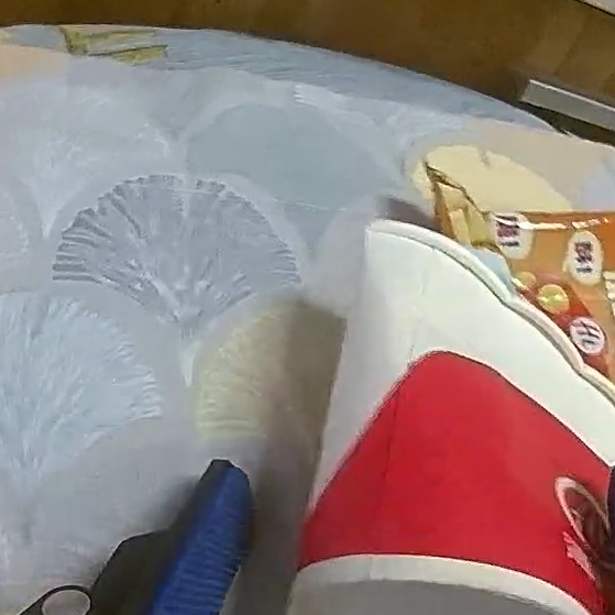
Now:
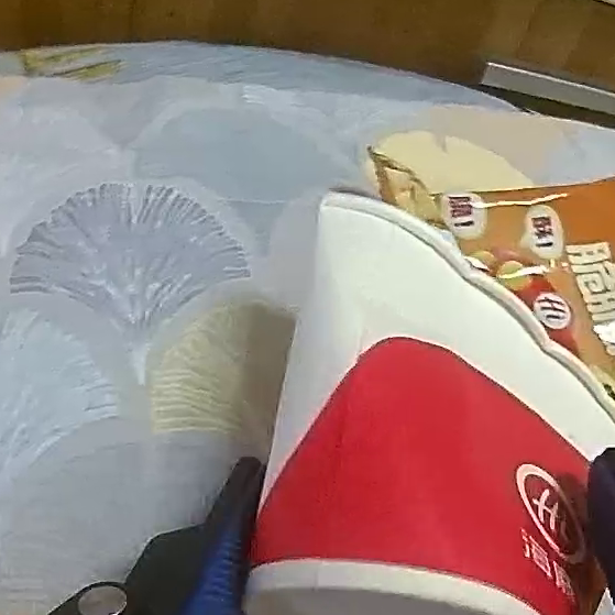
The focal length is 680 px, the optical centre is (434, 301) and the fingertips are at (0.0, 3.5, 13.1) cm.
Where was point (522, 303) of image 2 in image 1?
[559, 329]
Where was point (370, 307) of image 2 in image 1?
[418, 324]
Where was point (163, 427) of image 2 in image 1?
[208, 429]
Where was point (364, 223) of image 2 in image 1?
[413, 250]
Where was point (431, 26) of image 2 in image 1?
[477, 39]
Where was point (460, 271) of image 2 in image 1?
[503, 299]
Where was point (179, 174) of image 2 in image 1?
[230, 170]
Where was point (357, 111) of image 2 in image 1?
[405, 120]
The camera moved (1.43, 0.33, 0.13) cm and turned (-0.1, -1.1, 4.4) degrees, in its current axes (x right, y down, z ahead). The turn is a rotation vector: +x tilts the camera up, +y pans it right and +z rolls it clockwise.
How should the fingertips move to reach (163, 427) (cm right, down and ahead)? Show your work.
Same point in image 1: (208, 429)
Lens distortion: too large to triangulate
Depth ≈ 12.7 cm
Right of the camera ≈ -5.4 cm
Down from the camera ≈ 2.5 cm
From the fingertips = (right, down, depth) - fingertips = (-5.4, 2.5, 12.7) - (0.0, 3.5, 13.1) = (-5.4, -1.0, -0.4) cm
Would closing now pinch that exact spot? no
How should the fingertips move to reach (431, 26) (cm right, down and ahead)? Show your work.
Same point in image 1: (477, 39)
Lens distortion: large, but it has little effect on this depth
With the camera's turn undone = (477, 39) rotated by (0.1, 1.1, -4.4) degrees = (470, 34)
Disparity in x = 470 - 431 = 39 px
Pixels from centre = 470 - 434 = 36 px
Depth = (focal length × move right - pixels from centre × move ahead) / disparity = (680 × 1.43 - 36 × 0.13) / 39 = (972.4 - 4.68) / 39 = 967.72 / 39 = 24.8 cm
Right of the camera ≈ -0.1 cm
Down from the camera ≈ -10.6 cm
From the fingertips = (right, down, depth) - fingertips = (-0.1, -10.6, 24.8) - (0.0, 3.5, 13.1) = (-0.1, -14.1, 11.7) cm
Would closing now pinch that exact spot? no
